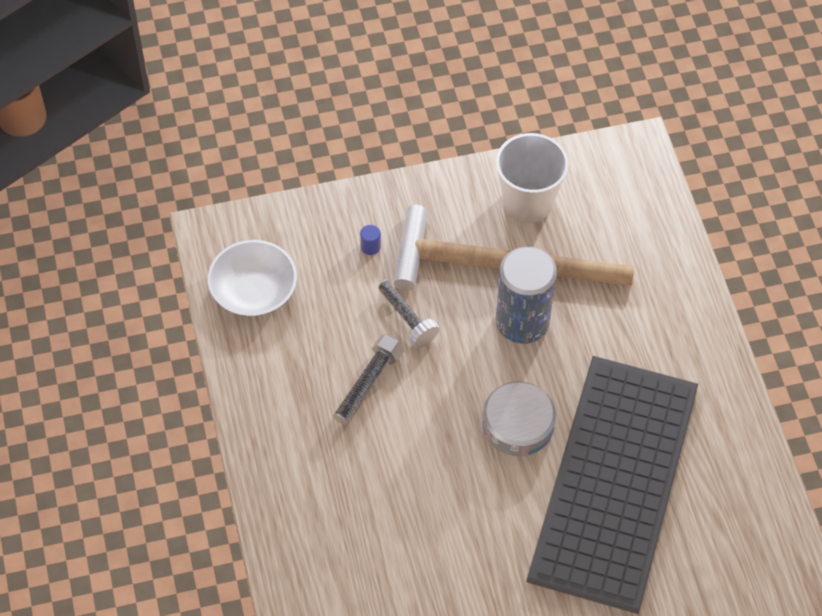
Q: Depth estimate for the cylinder @ [370, 239], please.
A: 2.31 meters.
Q: From where this photo was taken, how far away is the can @ [519, 418]?
A: 2.18 meters.
Q: Report the depth value at the hammer @ [485, 257].
A: 2.30 meters.
Q: What depth would a depth sensor at the camera report for the bolt @ [382, 357]?
A: 2.23 meters.
Q: How far away does point [622, 374] sit from the point where this was shot?
A: 2.23 meters.
